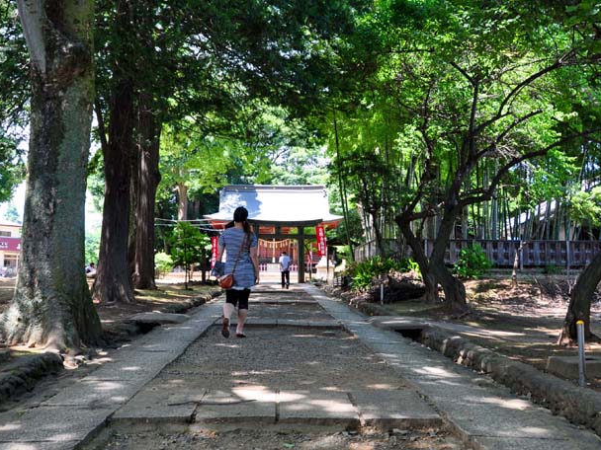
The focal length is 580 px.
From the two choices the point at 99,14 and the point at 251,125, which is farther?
the point at 251,125

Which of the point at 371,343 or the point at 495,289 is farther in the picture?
the point at 495,289

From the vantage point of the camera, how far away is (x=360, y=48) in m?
11.3

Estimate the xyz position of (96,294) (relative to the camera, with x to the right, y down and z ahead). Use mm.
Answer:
(-4375, 1494, 12298)

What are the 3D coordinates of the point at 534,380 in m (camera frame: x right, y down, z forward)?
(1.88, 1.26, 4.72)

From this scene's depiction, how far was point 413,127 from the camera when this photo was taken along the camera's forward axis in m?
12.9

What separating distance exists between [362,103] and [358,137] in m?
4.03

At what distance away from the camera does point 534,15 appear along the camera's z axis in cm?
683

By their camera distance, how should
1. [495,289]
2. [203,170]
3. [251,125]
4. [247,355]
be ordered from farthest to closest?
[203,170], [495,289], [251,125], [247,355]

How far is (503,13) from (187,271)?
1571 cm

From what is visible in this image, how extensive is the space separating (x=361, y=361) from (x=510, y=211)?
20.5 metres

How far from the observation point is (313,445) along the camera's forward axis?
3.35 m

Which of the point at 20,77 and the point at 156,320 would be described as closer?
the point at 156,320

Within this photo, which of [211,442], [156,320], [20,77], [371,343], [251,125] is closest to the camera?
[211,442]

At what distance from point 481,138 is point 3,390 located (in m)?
11.7

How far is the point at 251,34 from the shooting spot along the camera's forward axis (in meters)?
9.48

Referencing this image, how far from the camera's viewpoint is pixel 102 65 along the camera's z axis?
9.91 metres

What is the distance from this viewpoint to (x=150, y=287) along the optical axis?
16.3 metres

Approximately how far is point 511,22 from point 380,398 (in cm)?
524

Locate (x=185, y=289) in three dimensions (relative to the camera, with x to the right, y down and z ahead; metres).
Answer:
(-3.81, 2.14, 19.03)

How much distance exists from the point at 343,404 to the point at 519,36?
638cm

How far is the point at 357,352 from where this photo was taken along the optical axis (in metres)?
7.07

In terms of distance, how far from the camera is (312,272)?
3953 cm
